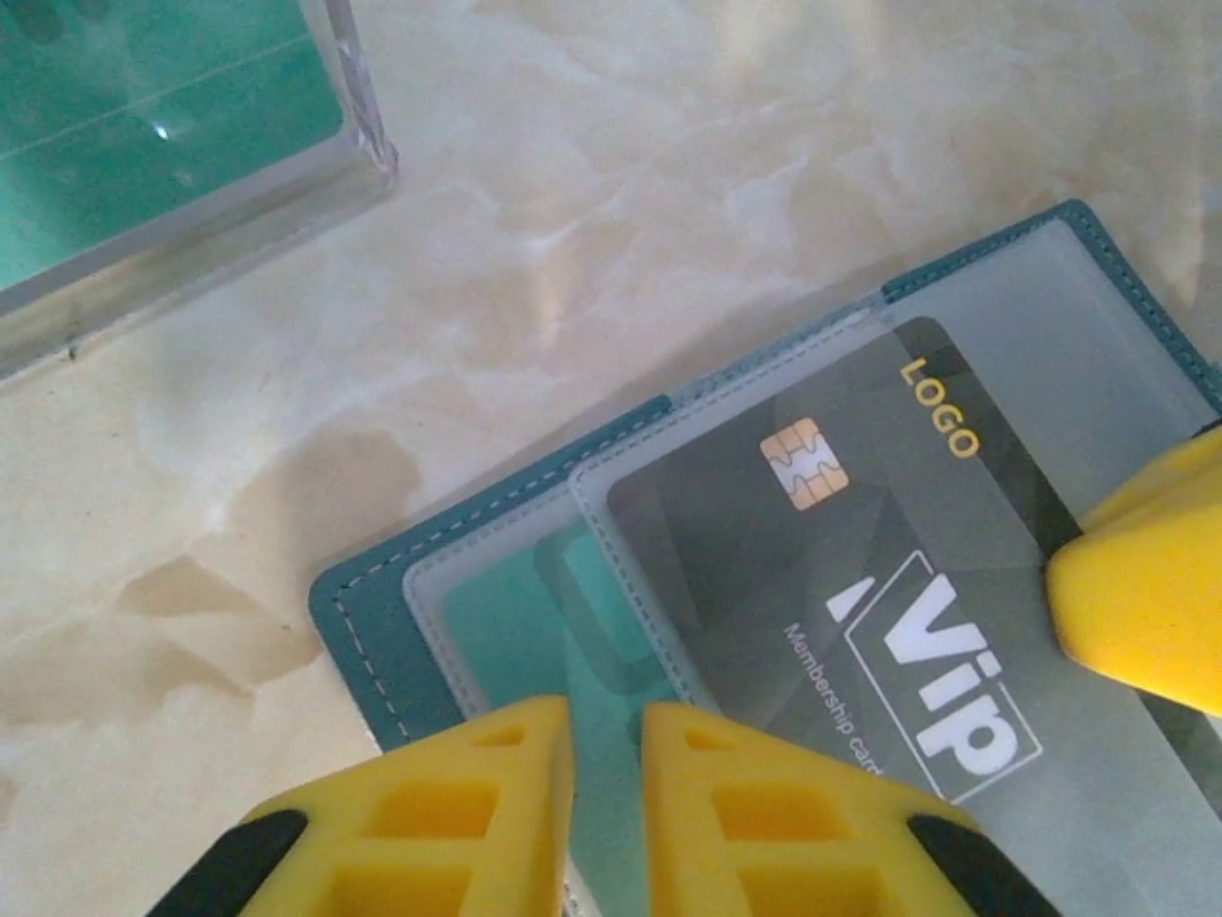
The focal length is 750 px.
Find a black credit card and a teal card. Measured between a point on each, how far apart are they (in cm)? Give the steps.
Black credit card: pixel (842, 545), depth ≈ 10.8 cm
Teal card: pixel (545, 621), depth ≈ 10.0 cm
Difference in the image plane ≈ 4.3 cm
Depth difference = 10.8 - 10.0 = 0.8 cm
Distance = sqrt(difference in the image plane^2 + depth difference^2) = sqrt(4.3^2 + 0.8^2) = 4.4 cm
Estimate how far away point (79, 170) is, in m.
0.09
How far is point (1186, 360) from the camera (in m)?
0.14
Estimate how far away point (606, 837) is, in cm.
9.7
